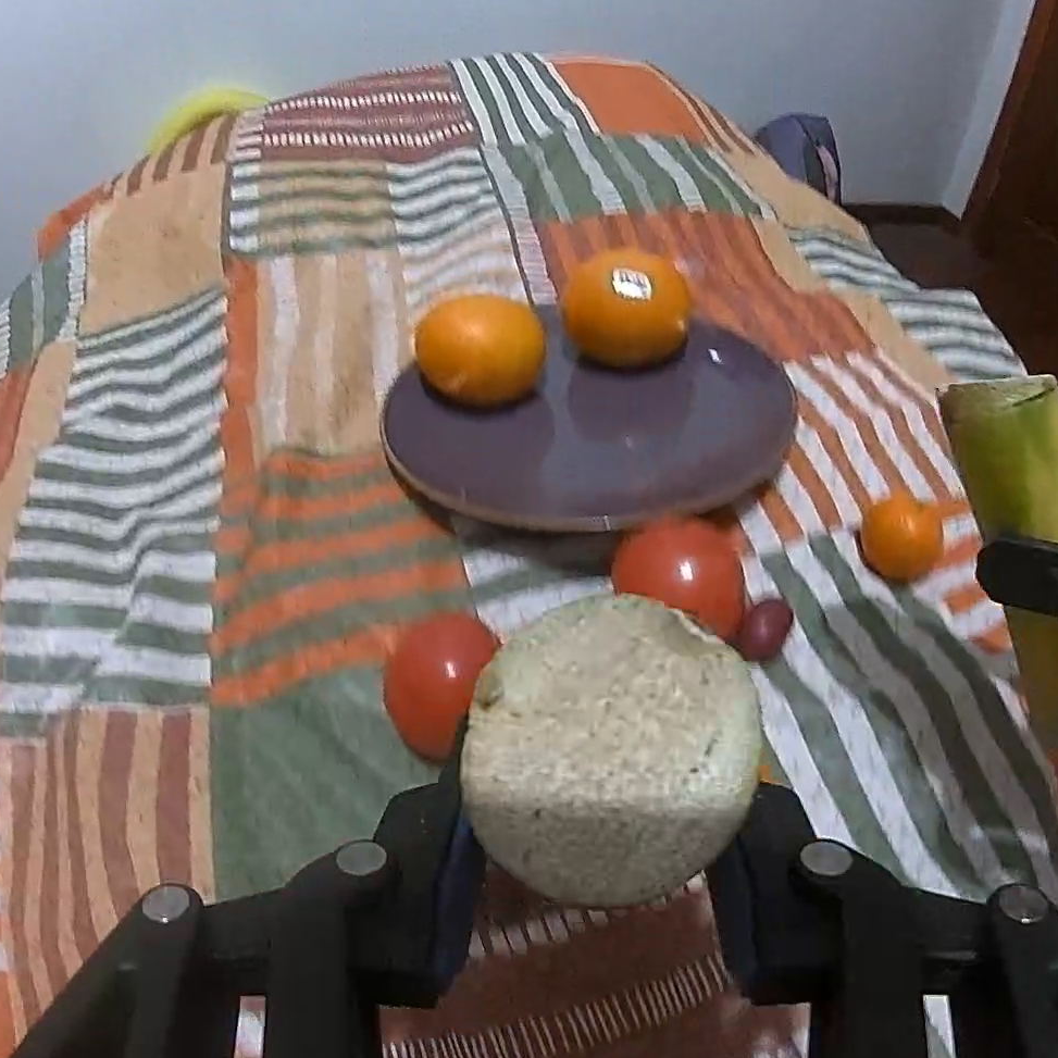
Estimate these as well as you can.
Operator: Which is farther from the spot the photo was taken from, the striped patchwork cloth at pixel [108, 673] or the small orange at pixel [476, 349]?
Robot: The small orange
Operator: What width must the gripper clear to close on the small orange at pixel [476, 349] in centimeters?
Robot: 6.3 cm
Operator: Tell me how far it is between the striped patchwork cloth at pixel [108, 673] and the dark purple plate at pixel [597, 451]. Answer in centimeters.
Robot: 23.4 cm
Operator: What is the distance between the camera and the dark purple plate in centimeters?
Robot: 30.0 cm
